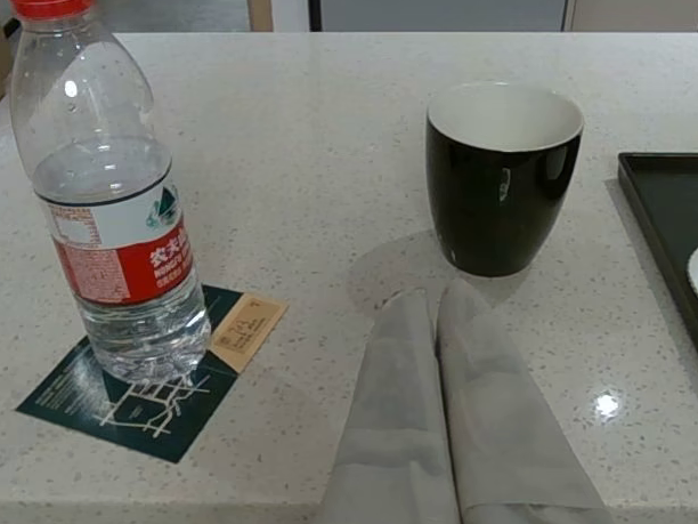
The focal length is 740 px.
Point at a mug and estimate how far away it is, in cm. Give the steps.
Position in the image: (503, 128)
Endpoints: (504, 82), (504, 275)
Apparent span = 275 − 82 = 193 px
Physical span ≈ 12.3 cm
Distance = focal length × physical span ÷ apparent span = 740 × 12.3 ÷ 193 = 47.2 cm
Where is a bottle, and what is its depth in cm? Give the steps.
Position in the image: (92, 153)
Endpoints: (33, 186), (164, 146)
Apparent span = √((164 − 33)² + (186 − 146)²) = 137 px
Physical span ≈ 5.9 cm
Distance = focal length × physical span ÷ apparent span = 740 × 5.9 ÷ 137 = 31.9 cm
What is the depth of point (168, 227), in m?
0.350
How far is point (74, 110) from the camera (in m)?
0.305
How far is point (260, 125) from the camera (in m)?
0.650
